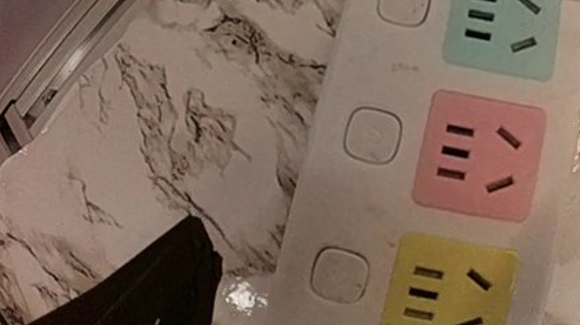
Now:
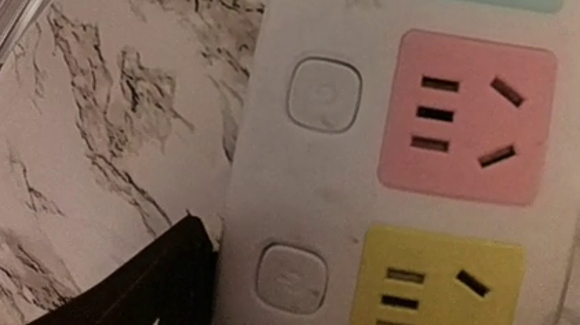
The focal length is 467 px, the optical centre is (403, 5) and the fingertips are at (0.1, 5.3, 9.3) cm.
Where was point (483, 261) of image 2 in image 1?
[487, 263]
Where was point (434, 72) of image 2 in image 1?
[456, 121]
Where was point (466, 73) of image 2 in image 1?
[479, 123]
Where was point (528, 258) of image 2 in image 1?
[521, 261]
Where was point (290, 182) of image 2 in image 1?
[343, 200]
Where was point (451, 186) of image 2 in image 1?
[465, 205]
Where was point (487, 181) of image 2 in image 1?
[491, 202]
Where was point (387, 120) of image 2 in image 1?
[420, 155]
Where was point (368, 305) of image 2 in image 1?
[399, 295]
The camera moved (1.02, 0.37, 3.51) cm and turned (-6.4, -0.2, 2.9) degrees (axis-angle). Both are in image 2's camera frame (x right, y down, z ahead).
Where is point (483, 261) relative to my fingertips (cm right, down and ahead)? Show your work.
Same point in image 1: (487, 263)
Lens distortion: too large to triangulate
Depth ≈ 8.5 cm
Right of the camera ≈ 1.6 cm
Down from the camera ≈ 5.3 cm
From the fingertips = (right, down, depth) - fingertips = (1.6, 5.3, 8.5) - (0.1, 5.3, 9.3) = (1.5, 0.0, -0.8) cm
Between the fingers? yes
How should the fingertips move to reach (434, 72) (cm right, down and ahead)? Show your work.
Same point in image 1: (456, 121)
Lens distortion: small
Without the rotation = (456, 121) rotated by (6.4, 0.2, -2.9) degrees = (461, 64)
Parallax in x = 461 - 434 = 27 px
Pixels from centre = 461 - 403 = 58 px
Depth = (focal length * move right - pixels from centre * move ahead) / parallax = (467 * 1.02 - 58 * 3.51) / 27 = (476.34 - 203.58) / 27 = 272.76 / 27 = 10.1 cm
Right of the camera = (x - centre x) * depth / focal length = (434 - 403) * 10.1 / 467 = 0.7 cm
Down from the camera = (y - centre y) * depth / focal length = (72 - 5) * 10.1 / 467 = 1.4 cm
From the fingertips = (right, down, depth) - fingertips = (0.7, 1.4, 10.1) - (0.1, 5.3, 9.3) = (0.6, -3.9, 0.8) cm
Between the fingers? no
